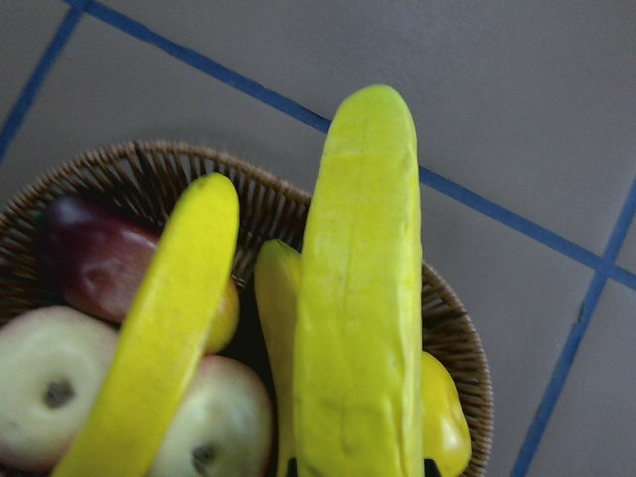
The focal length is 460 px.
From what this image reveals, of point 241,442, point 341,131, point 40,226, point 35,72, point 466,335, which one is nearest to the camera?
point 341,131

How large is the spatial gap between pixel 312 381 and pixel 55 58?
0.967 feet

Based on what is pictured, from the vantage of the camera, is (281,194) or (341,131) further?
(281,194)

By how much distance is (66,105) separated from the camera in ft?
0.99

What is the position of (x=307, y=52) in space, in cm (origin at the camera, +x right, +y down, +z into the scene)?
(-0.8, -12.8, 31.7)

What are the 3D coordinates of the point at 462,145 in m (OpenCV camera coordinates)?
(0.100, -0.064, 0.322)

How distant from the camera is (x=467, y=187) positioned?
0.32m

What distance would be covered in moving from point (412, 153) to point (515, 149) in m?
0.21

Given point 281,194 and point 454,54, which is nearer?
point 281,194

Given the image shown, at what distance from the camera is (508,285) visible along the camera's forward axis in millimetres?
320

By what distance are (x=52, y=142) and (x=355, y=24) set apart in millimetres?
219

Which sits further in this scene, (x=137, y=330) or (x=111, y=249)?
(x=111, y=249)

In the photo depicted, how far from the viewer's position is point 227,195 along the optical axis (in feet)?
0.81

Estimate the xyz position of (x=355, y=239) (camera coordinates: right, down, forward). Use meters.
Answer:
(0.011, 0.001, 0.135)

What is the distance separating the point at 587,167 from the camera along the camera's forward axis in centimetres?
32.8

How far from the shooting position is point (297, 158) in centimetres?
31.3

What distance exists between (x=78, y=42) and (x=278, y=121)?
143 millimetres

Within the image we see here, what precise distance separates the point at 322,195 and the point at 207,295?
3.77 inches

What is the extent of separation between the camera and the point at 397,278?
0.419 ft

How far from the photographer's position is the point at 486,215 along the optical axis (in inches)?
12.63

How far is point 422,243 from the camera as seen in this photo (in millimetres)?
317

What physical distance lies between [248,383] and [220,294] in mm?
54

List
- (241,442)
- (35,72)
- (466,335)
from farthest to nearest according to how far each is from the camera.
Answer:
(35,72), (466,335), (241,442)
